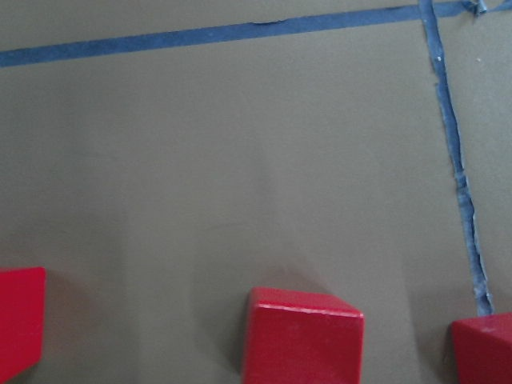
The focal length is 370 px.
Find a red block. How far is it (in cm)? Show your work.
Position in the image: (305, 336)
Endpoints: (246, 335), (361, 345)
Size in pixels = √((361 - 246)² + (345 - 335)²) = 115 px
Physical size ≈ 4.9 cm
Distance = focal length × physical size / size in pixels = 370 × 4.9 / 115 = 15.8 cm
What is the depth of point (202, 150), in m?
0.22
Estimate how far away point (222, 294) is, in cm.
20.9
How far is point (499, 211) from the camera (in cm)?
22.1
